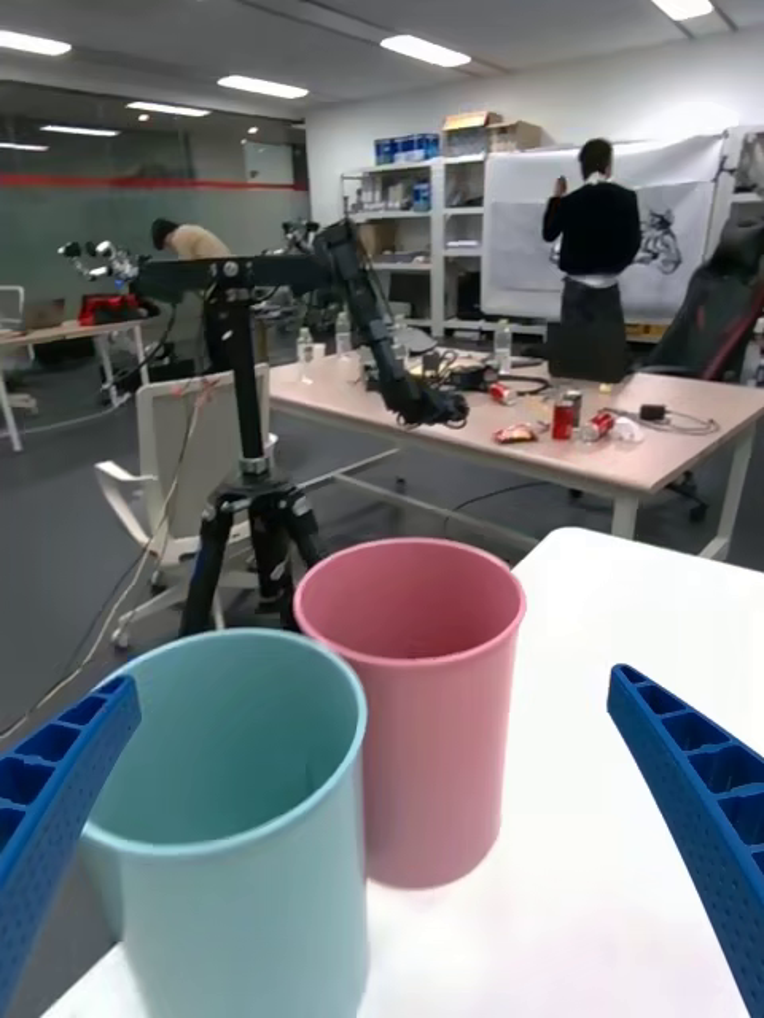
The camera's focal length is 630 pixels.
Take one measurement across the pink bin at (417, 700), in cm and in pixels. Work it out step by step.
Real span ≈ 26.0 cm
Edge pixels: (392, 540), (480, 859)
Span in the image = √((480 − 392)² + (859 − 540)²) = 331 px
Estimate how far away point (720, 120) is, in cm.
555.6
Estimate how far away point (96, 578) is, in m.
2.62
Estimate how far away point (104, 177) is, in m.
6.51
